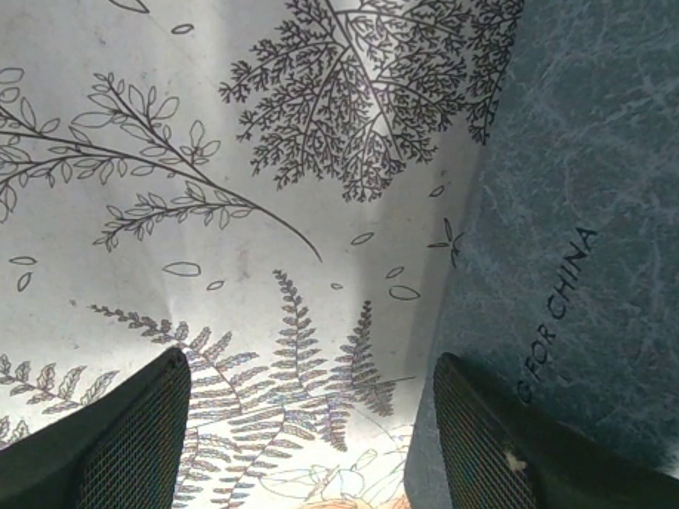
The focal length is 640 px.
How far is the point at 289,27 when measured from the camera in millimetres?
124

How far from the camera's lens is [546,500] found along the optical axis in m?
0.078

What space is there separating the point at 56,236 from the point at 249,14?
60 mm

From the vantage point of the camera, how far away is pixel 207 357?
16.3 centimetres

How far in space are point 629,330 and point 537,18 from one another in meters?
0.058

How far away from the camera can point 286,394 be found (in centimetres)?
18.0

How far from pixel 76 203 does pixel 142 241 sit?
0.016 metres

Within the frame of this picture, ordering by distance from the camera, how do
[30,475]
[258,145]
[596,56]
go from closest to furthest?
[30,475]
[596,56]
[258,145]

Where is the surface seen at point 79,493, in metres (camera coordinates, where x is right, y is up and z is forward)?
(-0.034, -0.031, 0.079)

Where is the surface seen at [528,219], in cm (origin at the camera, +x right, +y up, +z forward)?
(3.5, 0.6, 12.0)

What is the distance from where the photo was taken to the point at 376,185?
0.492 feet

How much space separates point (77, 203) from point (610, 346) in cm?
10.4

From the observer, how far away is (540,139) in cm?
11.7

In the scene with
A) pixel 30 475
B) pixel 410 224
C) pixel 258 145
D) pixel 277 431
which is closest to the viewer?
pixel 30 475

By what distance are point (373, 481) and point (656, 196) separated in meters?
0.155

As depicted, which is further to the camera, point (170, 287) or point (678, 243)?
point (170, 287)

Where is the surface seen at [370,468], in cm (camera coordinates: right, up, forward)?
(1.0, -7.2, 21.2)

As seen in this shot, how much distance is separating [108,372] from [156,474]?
0.154 ft

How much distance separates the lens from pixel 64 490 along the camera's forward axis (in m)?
0.075

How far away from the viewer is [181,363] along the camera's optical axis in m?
0.139

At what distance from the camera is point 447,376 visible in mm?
136

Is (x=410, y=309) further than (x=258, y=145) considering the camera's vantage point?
Yes
